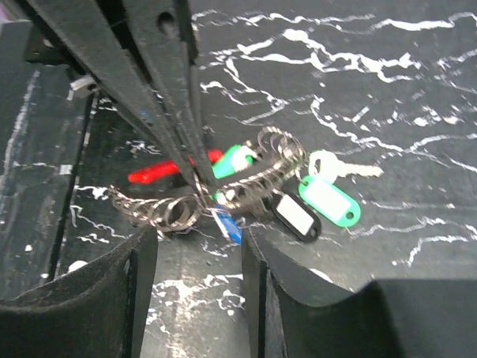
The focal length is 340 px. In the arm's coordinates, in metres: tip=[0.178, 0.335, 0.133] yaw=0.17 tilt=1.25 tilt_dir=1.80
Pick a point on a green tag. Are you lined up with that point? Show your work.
Green tag: at (322, 196)
Where the gripper would land if lowered vertically: (228, 270)
Error right in the picture ≈ 0.072 m
Error up in the picture ≈ 0.049 m
Picture right, in the arm's axes = (cos(yaw), sin(yaw)) = (cos(0.17), sin(0.17)) = (0.986, 0.169)
Picture up, in the arm's axes = (-sin(yaw), cos(yaw)) = (-0.169, 0.986)
Move = error right × picture right + error up × picture up = 0.072 × (0.986, 0.169) + 0.049 × (-0.169, 0.986) = (0.063, 0.060) m
Goal = tip + move = (0.178, 0.335) + (0.063, 0.060) = (0.241, 0.395) m
Distance to move = √(0.063² + 0.060²) = 0.087 m
Lined up (within 0.02 m)? 0.087 ≥ 0.02, so no
